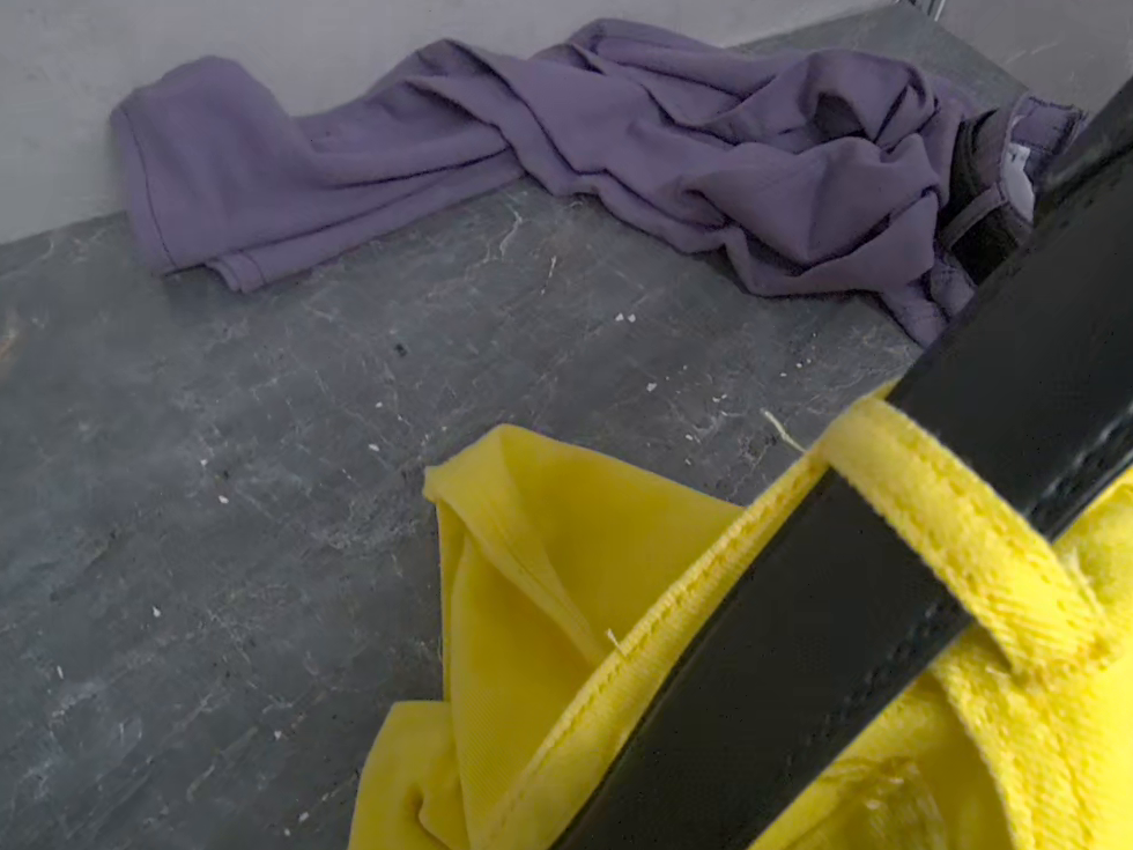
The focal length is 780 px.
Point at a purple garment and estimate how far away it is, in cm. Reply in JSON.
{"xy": [779, 160], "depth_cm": 49.4}
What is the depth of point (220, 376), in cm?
40.5
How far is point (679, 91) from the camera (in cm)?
56.6
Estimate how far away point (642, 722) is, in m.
0.14
